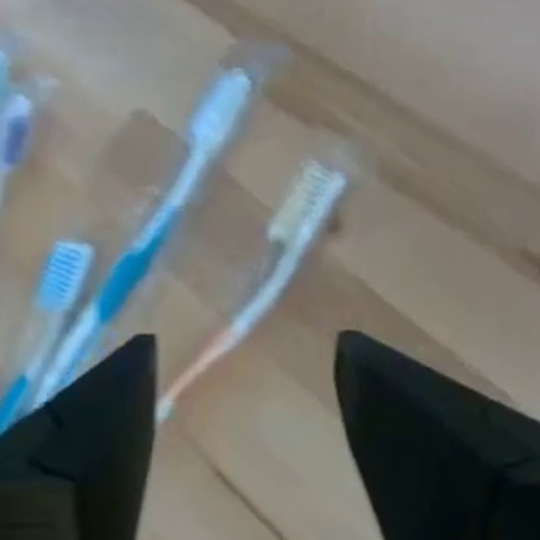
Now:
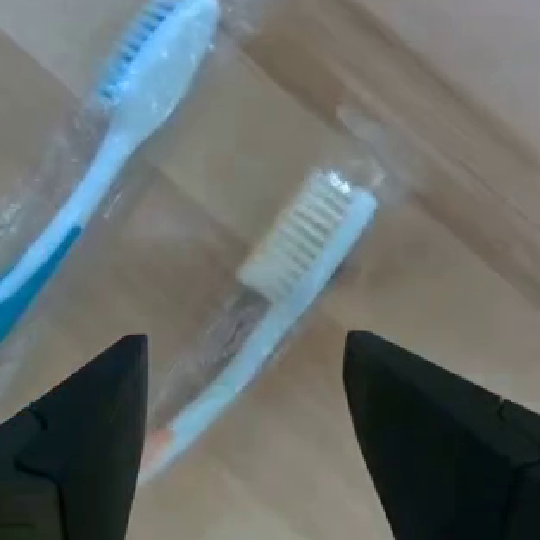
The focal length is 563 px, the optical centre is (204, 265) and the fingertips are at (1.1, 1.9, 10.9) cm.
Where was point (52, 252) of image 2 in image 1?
[163, 223]
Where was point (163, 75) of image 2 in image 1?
[220, 119]
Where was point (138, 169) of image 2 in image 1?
[212, 173]
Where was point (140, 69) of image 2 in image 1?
[207, 118]
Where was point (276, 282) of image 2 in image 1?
[288, 234]
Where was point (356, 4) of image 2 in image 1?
[332, 65]
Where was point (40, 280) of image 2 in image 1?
[158, 240]
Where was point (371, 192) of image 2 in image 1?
[343, 176]
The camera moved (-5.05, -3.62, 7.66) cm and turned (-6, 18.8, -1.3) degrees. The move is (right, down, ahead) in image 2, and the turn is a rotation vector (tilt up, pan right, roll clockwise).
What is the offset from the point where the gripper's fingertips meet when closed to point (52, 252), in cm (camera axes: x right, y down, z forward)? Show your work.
Match in image 1: (163, 223)
Lens distortion: small
Corrected for the turn = (163, 223) rotated by (6, -18.8, 1.3) degrees = (-35, 153)
Parallax in y = 153 - 252 = -99 px
Pixels from centre = 153 - 265 = -112 px
Depth = (focal length × move down - pixels from centre × move ahead) / parallax = (563 × (-3.62) - (-112) × 7.66) / (-99) = (-2038.06 - (-857.92)) / (-99) = -1180.14 / (-99) = 11.9 cm
Right of the camera = (x - centre x) × depth / focal length = (52 - 204) × 11.9 / 563 = -3.2 cm
Down from the camera = (y - centre y) × depth / focal length = (252 - 265) × 11.9 / 563 = -0.3 cm
Offset = (right, down, depth) - fingertips = (-3.2, -0.3, 11.9) - (1.1, 1.9, 10.9) = (-4.3, -2.2, 1.0) cm
Would closing now pinch that exact spot? no
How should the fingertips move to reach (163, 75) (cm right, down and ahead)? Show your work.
Match in image 1: (220, 119)
Lens distortion: small
Corrected for the turn = (220, 119) rotated by (6, -18.8, 1.3) degrees = (31, 43)
Parallax in x = 31 - 163 = -132 px
Pixels from centre = 31 - 204 = -173 px
Depth = (focal length × move right - pixels from centre × move ahead) / parallax = (563 × (-5.05) - (-173) × 7.66) / (-132) = (-2843.15 - (-1325.18)) / (-132) = -1517.97 / (-132) = 11.5 cm
Right of the camera = (x - centre x) × depth / focal length = (163 - 204) × 11.5 / 563 = -0.8 cm
Down from the camera = (y - centre y) × depth / focal length = (75 - 265) × 11.5 / 563 = -3.9 cm
Offset = (right, down, depth) - fingertips = (-0.8, -3.9, 11.5) - (1.1, 1.9, 10.9) = (-1.9, -5.8, 0.6) cm
Would closing now pinch that exact spot? no
